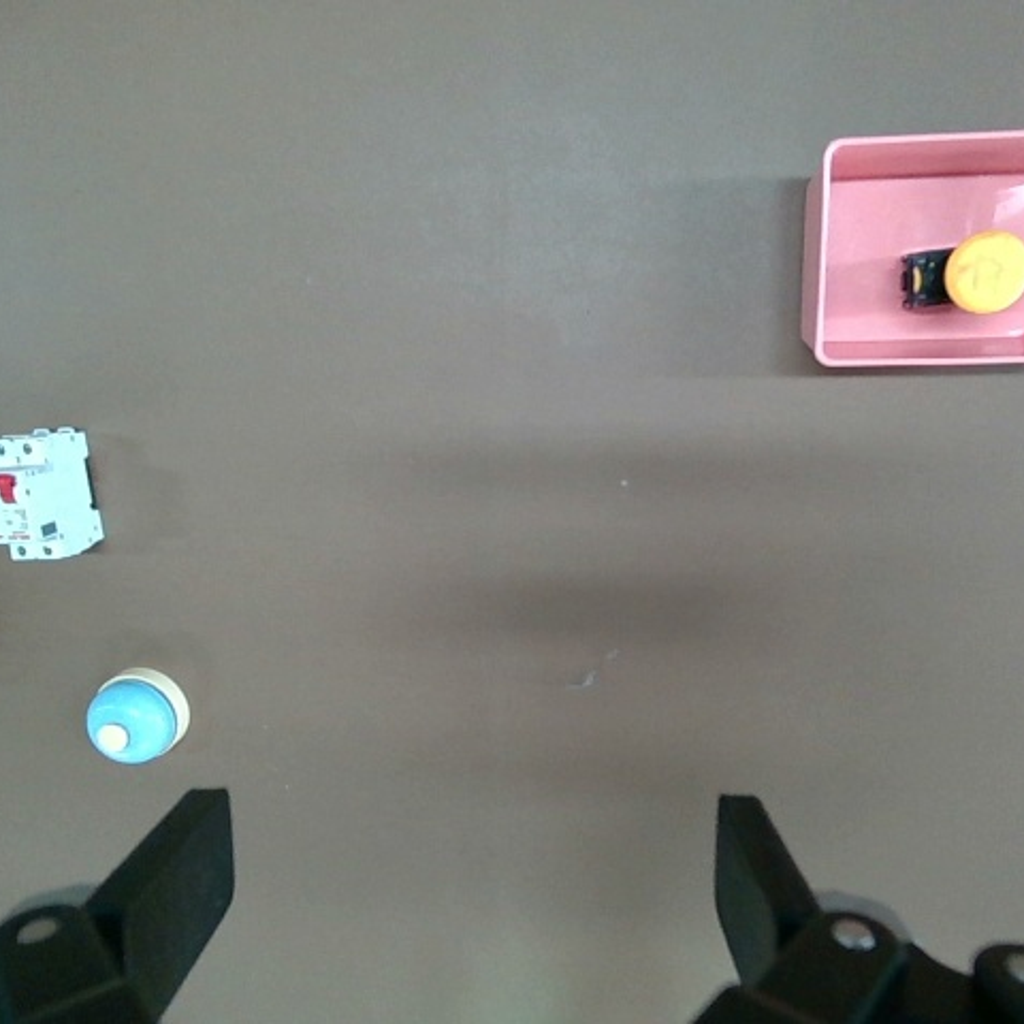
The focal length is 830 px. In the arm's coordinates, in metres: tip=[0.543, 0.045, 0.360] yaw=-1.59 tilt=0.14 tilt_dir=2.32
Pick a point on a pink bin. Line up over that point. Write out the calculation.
Pink bin: pixel (888, 197)
Where the gripper would land: (570, 488)
Gap right in the image ≈ 0.181 m
Gap up in the image ≈ 0.172 m
Image right, in the arm's axes = (cos(yaw), sin(yaw)) = (cos(-1.59), sin(-1.59)) = (-0.019, -1.000)
Image up, in the arm's axes = (-sin(yaw), cos(yaw)) = (1.000, -0.019)
Move = gap right × image right + gap up × image up = 0.181 × (-0.019, -1.000) + 0.172 × (1.000, -0.019) = (0.169, -0.184) m
Goal = tip + move = (0.543, 0.045) + (0.169, -0.184) = (0.712, -0.139) m
Distance to move = √(0.169² + (-0.184)²) = 0.250 m
Already lined up (within 0.02 m)? 0.250 ≥ 0.02, so no
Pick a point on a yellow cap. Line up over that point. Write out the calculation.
Yellow cap: pixel (988, 272)
Where the gripper would land: (570, 488)
Gap right in the image ≈ 0.206 m
Gap up in the image ≈ 0.124 m
Image right, in the arm's axes = (cos(yaw), sin(yaw)) = (cos(-1.59), sin(-1.59)) = (-0.019, -1.000)
Image up, in the arm's axes = (-sin(yaw), cos(yaw)) = (1.000, -0.019)
Move = gap right × image right + gap up × image up = 0.206 × (-0.019, -1.000) + 0.124 × (1.000, -0.019) = (0.120, -0.208) m
Goal = tip + move = (0.543, 0.045) + (0.120, -0.208) = (0.663, -0.163) m
Distance to move = √(0.120² + (-0.208)²) = 0.240 m
Already lined up (within 0.02 m)? 0.240 ≥ 0.02, so no
